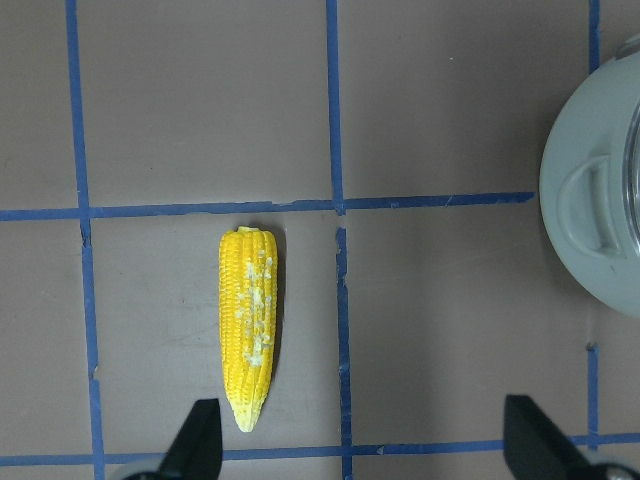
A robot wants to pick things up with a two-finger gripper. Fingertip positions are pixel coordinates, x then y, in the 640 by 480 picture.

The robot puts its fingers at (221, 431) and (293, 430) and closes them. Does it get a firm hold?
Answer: No

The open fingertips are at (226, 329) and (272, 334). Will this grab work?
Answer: No

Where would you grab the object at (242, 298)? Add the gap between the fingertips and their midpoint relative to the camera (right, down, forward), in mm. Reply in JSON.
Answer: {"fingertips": [[212, 328], [287, 328]], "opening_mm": 69, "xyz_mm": [-67, 80, 424]}

